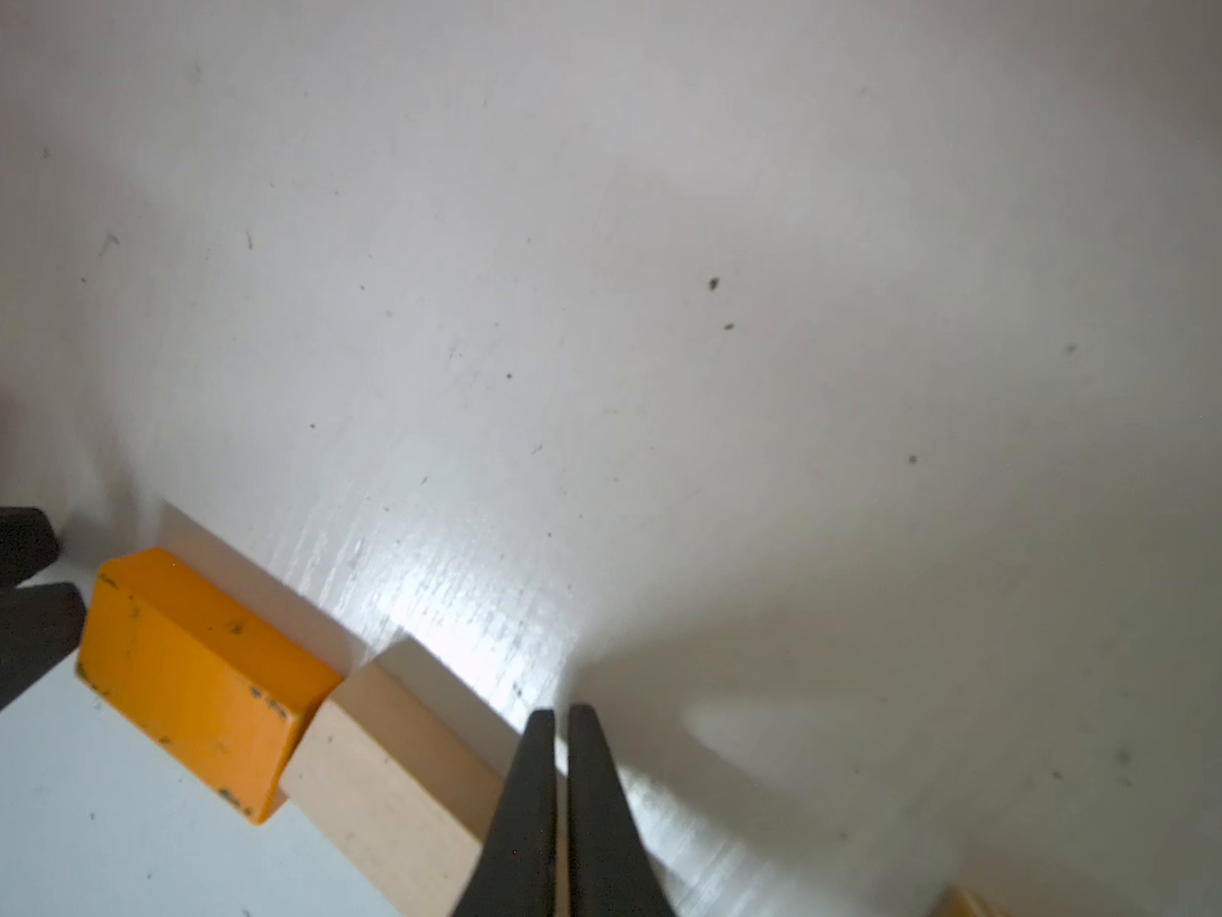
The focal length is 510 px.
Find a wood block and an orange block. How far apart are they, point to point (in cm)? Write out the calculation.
Wood block: at (386, 778), depth: about 10.1 cm
Orange block: at (188, 663), depth: about 10.8 cm
Gap in the image plane: about 4.8 cm
Depth gap = 10.8 - 10.1 = 0.7 cm
Straight-line distance = sqrt(gap in the image plane^2 + depth gap^2) = sqrt(4.8^2 + 0.7^2) = 4.9 cm
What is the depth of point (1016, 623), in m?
0.09
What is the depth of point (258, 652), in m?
0.11
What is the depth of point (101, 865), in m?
0.14
